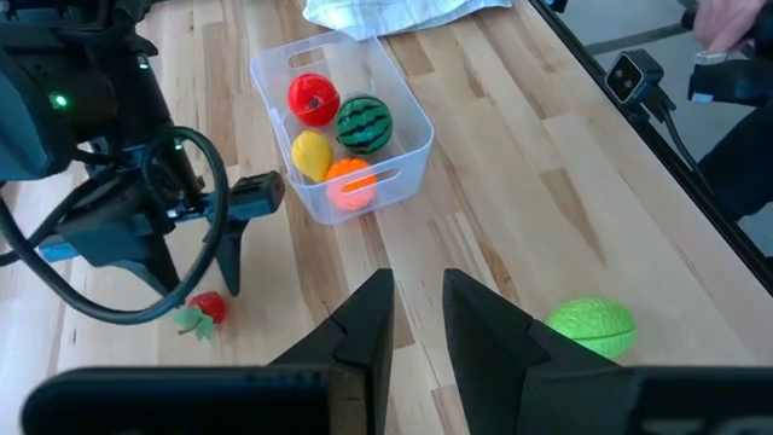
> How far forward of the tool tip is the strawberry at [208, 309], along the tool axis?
0.202 m.
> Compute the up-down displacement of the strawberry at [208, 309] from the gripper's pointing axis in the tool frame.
Down by 0.137 m.
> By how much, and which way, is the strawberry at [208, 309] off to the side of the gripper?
Left by 0.172 m.
